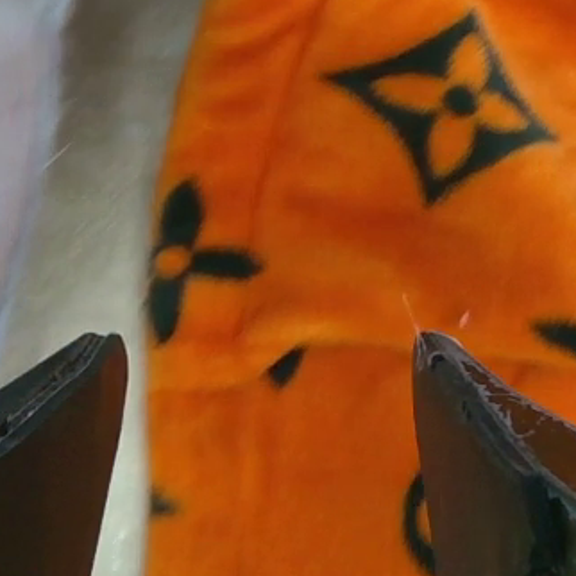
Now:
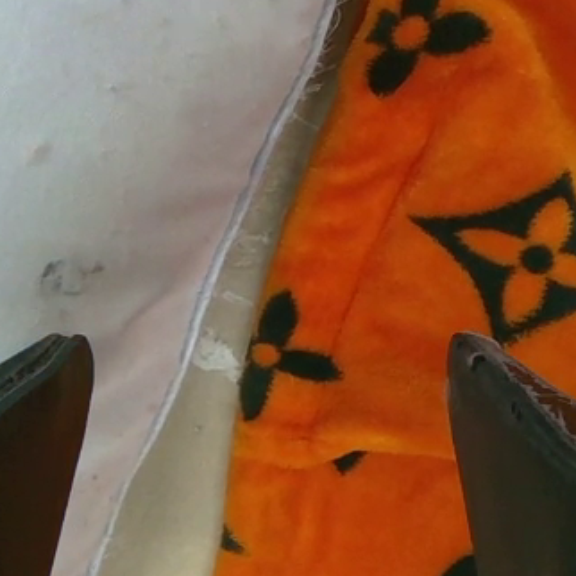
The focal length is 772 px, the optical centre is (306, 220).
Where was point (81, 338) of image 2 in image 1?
on the gripper
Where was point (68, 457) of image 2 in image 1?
on the gripper
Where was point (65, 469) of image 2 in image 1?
on the gripper
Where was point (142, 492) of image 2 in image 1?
out of view
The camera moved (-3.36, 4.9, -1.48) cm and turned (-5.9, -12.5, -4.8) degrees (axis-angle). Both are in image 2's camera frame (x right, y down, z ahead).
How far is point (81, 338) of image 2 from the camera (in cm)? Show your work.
Same point in image 1: it moves with the camera, so can't triangulate
Depth by eye ≈ 14.3 cm
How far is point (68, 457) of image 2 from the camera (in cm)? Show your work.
Same point in image 1: it moves with the camera, so can't triangulate
Depth by eye ≈ 13.4 cm
